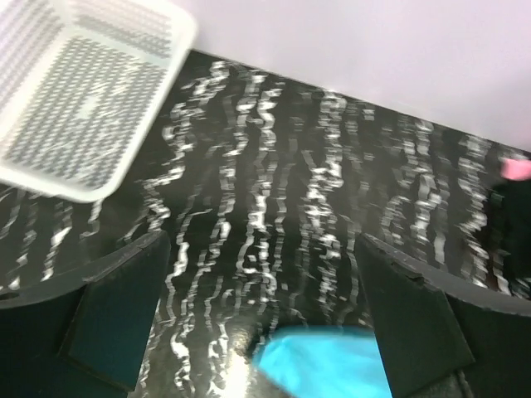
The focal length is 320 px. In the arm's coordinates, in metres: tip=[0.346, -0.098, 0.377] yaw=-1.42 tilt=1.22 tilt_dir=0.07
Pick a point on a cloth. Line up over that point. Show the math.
Cloth: pixel (316, 362)
Where the gripper would land: (207, 295)
Offset right in the picture: about 0.159 m
Offset up in the picture: about -0.091 m
Picture right, in the arm's axes = (cos(yaw), sin(yaw)) = (cos(-1.42), sin(-1.42)) = (0.150, -0.989)
Picture up, in the arm's axes = (-sin(yaw), cos(yaw)) = (0.989, 0.150)
Move = offset right * picture right + offset up * picture up = 0.159 * (0.150, -0.989) + (-0.091) * (0.989, 0.150) = (-0.066, -0.171) m
New position = tip + move = (0.346, -0.098) + (-0.066, -0.171) = (0.280, -0.269) m
Length of the move = sqrt((-0.066)^2 + (-0.171)^2) = 0.183 m
Lined up to begin with (within 0.02 m)? 0.183 >= 0.02, so no
